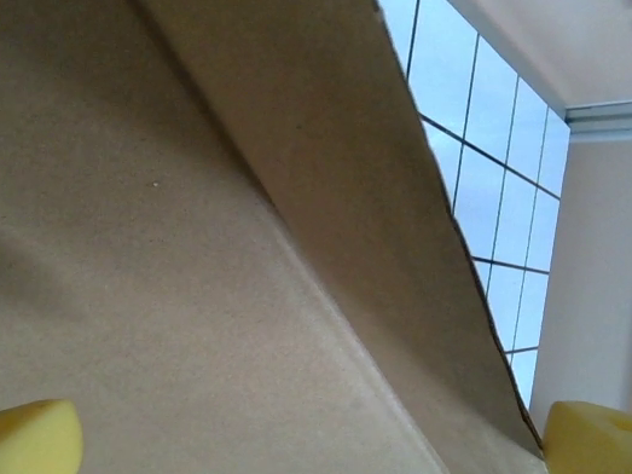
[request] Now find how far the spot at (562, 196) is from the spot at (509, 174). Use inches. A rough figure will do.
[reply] approximately 9 inches
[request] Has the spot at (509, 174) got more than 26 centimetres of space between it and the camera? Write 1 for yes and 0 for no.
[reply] 1
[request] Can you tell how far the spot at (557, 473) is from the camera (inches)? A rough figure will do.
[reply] approximately 4 inches
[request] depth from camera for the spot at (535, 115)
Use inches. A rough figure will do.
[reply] approximately 22 inches
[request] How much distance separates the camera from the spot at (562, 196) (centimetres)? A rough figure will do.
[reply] approximately 68 centimetres
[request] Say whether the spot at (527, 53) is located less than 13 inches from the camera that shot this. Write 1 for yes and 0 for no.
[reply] 0
